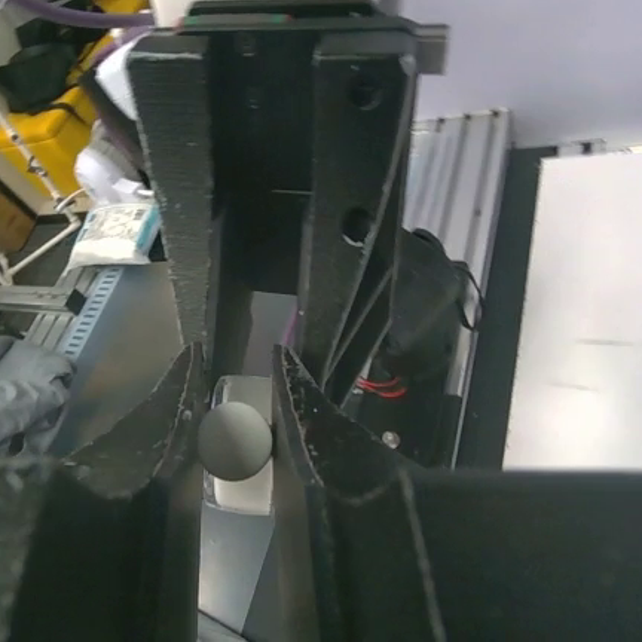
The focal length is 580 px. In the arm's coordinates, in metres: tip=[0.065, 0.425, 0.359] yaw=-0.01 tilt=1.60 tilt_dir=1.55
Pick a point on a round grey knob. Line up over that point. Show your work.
Round grey knob: pixel (235, 440)
Spot straight below the gripper: (472, 623)
Offset right in the picture ≈ 0.007 m (measured parallel to the ground, though from here the point appears left of the landing spot)
Offset up in the picture ≈ -0.032 m (measured parallel to the ground, though from here the point appears above the landing spot)
Picture right, in the arm's axes = (cos(yaw), sin(yaw)) = (cos(-0.01), sin(-0.01)) = (1.000, -0.010)
Picture up, in the arm's axes = (-sin(yaw), cos(yaw)) = (0.010, 1.000)
Move = offset right × picture right + offset up × picture up = 0.007 × (1.000, -0.010) + (-0.032) × (0.010, 1.000) = (0.007, -0.032) m
New position = tip + move = (0.065, 0.425) + (0.007, -0.032) = (0.072, 0.393) m
Length of the move = √(0.007² + (-0.032)²) = 0.033 m
Lined up to begin with (within 0.02 m)? 0.033 ≥ 0.02, so no
